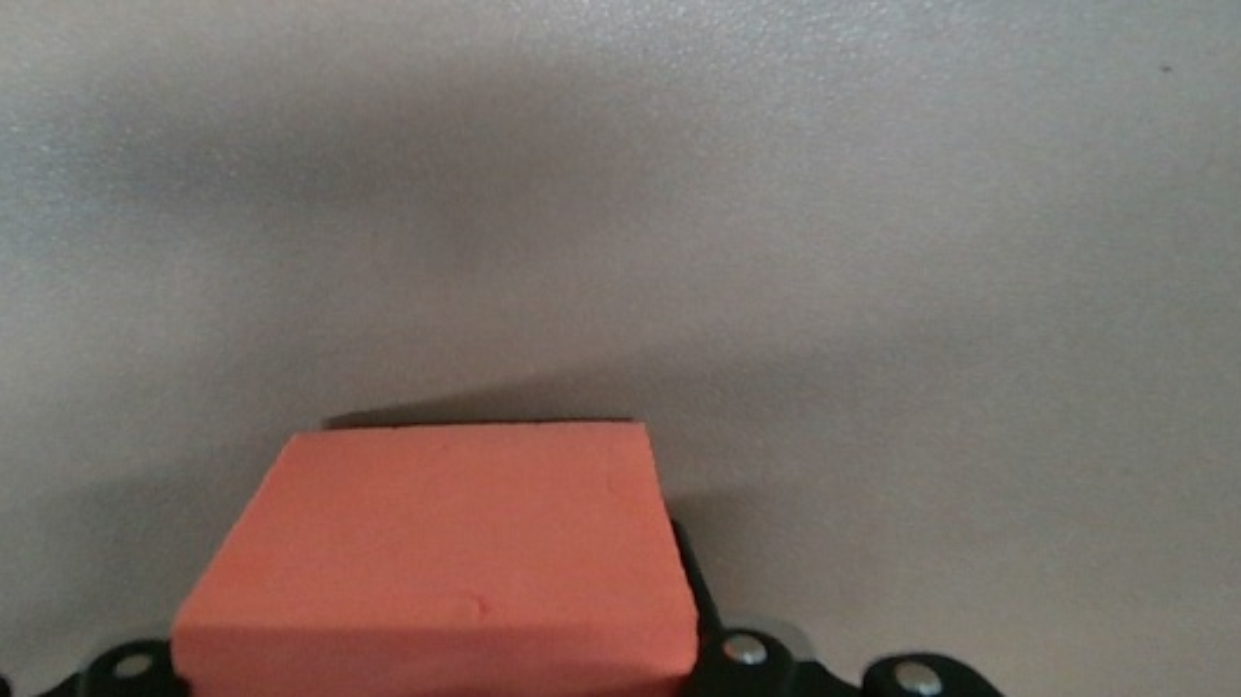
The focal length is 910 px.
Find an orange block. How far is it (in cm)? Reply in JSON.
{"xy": [435, 604], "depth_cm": 10.8}
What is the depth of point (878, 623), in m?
0.167
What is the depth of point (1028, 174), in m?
0.151
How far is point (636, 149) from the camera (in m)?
0.152
